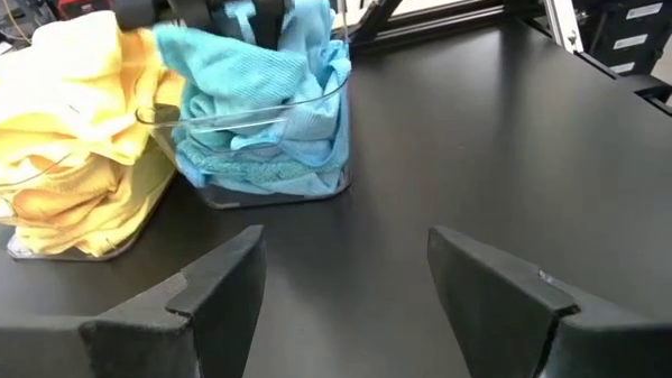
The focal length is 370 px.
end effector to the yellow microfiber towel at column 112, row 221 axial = 19.1 centimeters.
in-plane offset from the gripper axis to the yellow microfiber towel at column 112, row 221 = Left: 19.0 centimeters, down: 8.3 centimeters.
